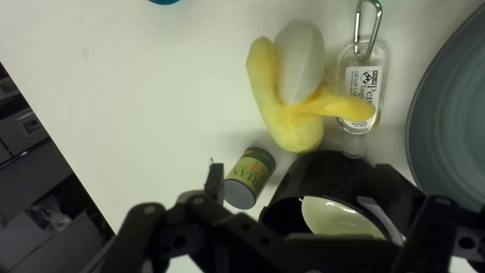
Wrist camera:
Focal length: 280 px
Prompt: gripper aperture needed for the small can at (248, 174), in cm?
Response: 4cm

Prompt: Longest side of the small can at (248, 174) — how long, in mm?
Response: 72mm

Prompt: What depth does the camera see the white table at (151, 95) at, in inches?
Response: 14in

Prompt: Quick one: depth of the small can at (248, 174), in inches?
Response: 12in

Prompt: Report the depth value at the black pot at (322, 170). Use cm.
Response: 25cm

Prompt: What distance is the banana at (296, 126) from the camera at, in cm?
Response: 23cm

